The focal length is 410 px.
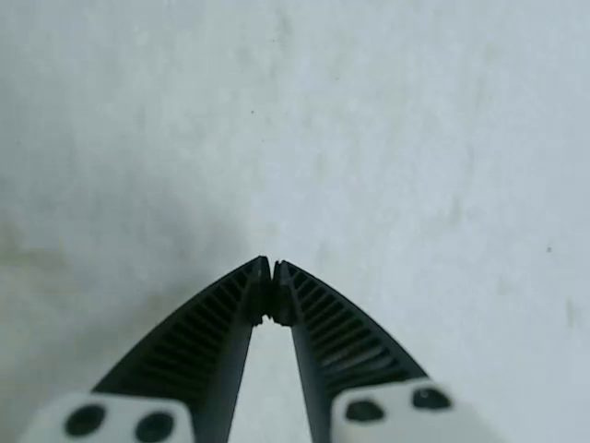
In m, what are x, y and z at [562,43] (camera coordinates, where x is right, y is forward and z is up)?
(0.137, 0.220, 0.094)

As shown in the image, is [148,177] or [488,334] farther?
[488,334]

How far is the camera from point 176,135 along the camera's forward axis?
14.8 centimetres

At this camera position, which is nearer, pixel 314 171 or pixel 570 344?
pixel 314 171

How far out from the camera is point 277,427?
170 millimetres

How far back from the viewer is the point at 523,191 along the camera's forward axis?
215 millimetres

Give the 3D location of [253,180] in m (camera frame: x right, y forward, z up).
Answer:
(-0.019, 0.160, 0.016)

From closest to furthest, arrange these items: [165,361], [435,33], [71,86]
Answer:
[165,361] → [71,86] → [435,33]

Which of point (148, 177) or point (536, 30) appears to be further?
point (536, 30)

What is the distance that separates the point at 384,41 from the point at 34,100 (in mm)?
134

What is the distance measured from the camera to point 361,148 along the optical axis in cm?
17.8

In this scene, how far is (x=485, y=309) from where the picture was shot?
210 mm

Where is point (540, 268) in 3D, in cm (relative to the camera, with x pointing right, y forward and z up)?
(12.7, 22.4, -2.5)

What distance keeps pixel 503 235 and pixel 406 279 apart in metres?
0.062

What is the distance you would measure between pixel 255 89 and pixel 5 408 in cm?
13.7

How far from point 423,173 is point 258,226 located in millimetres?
82

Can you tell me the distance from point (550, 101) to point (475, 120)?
5.2 centimetres

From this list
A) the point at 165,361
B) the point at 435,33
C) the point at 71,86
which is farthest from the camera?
the point at 435,33

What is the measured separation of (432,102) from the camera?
19.0 centimetres

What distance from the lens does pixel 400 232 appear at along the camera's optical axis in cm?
18.7

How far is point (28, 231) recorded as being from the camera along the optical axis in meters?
0.130

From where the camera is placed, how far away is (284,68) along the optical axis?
0.536 ft

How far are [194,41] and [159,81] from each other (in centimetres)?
2.0
